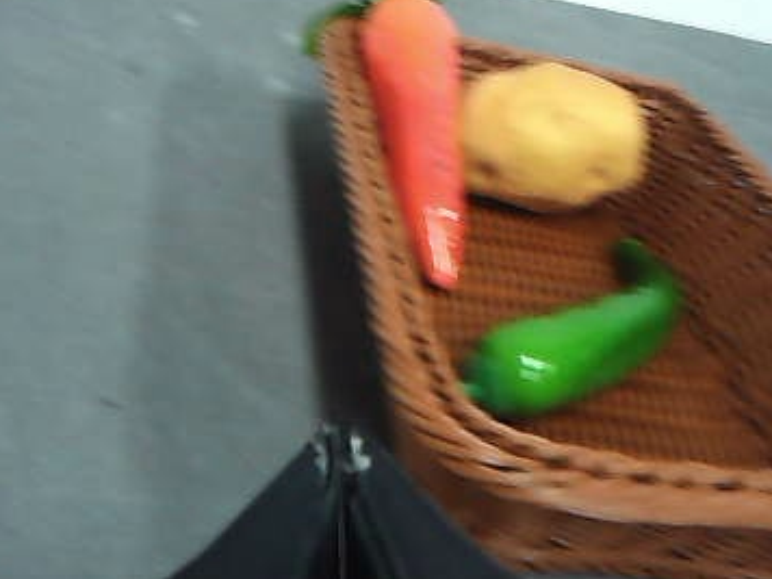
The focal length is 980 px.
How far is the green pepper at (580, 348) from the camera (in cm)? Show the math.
Real span ≈ 2.9 cm
Edge pixels: (556, 311), (606, 387)
Apparent span = √((606 − 556)² + (387 − 311)²) = 91 px
Distance = focal length × real span ÷ apparent span = 980 × 2.9 ÷ 91 = 31.2 cm
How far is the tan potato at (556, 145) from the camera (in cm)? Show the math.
Real span ≈ 6.2 cm
Edge pixels: (556, 63), (556, 204)
Apparent span = 204 − 63 = 141 px
Distance = focal length × real span ÷ apparent span = 980 × 6.2 ÷ 141 = 43.1 cm
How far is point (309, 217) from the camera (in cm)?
41.5
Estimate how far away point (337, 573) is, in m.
0.117
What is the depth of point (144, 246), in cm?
36.7
